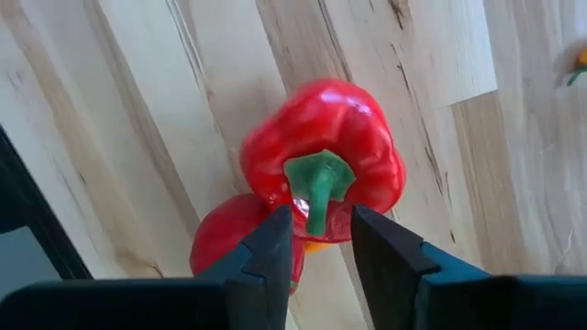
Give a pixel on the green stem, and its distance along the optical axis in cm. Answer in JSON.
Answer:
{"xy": [315, 187], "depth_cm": 12.1}

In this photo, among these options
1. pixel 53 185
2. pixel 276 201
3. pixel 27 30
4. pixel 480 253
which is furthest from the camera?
pixel 480 253

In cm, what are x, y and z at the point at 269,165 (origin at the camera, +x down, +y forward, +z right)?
(0.0, 12.9, -1.3)

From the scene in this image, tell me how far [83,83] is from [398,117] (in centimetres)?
20.3

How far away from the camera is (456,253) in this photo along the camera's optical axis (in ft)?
0.73

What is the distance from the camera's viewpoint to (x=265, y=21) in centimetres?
17.9

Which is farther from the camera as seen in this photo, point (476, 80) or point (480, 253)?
point (480, 253)

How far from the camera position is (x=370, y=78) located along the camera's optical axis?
18.9 centimetres

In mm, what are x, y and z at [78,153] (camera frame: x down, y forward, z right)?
(-9, 196, -147)

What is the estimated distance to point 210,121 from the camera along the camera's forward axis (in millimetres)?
193

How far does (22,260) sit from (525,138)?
350 mm

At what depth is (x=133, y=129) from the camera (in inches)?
7.60

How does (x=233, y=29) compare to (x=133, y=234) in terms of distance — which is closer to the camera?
(x=233, y=29)

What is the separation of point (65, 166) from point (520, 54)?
30.7 centimetres

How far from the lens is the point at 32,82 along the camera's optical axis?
0.603ft

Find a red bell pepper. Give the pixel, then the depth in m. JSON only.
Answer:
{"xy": [320, 170], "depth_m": 0.123}

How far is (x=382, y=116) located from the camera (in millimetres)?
128

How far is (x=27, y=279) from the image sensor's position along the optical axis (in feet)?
0.65

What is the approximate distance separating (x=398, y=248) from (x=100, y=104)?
0.657 ft
